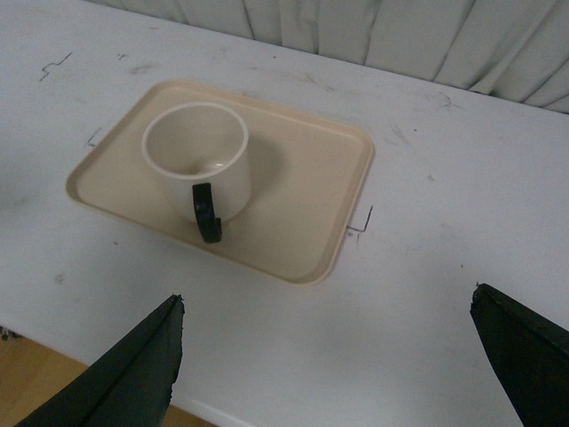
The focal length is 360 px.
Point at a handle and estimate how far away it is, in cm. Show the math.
Pixel: (208, 224)
Edge pixels: (199, 184), (214, 242)
Apparent size = √((214 − 199)² + (242 − 184)²) = 60 px
Real size ≈ 5.4 cm
Distance from the camera = focal length × real size ÷ apparent size = 360 × 5.4 ÷ 60 = 32.4 cm
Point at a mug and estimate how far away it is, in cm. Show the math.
Pixel: (194, 144)
Edge pixels: (175, 107), (237, 212)
Apparent size = √((237 − 175)² + (212 − 107)²) = 122 px
Real size ≈ 11.6 cm
Distance from the camera = focal length × real size ÷ apparent size = 360 × 11.6 ÷ 122 = 34.2 cm
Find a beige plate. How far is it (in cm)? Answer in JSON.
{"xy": [308, 160], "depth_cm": 41.9}
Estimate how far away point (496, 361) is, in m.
0.090
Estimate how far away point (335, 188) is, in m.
0.398
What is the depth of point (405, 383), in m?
0.294
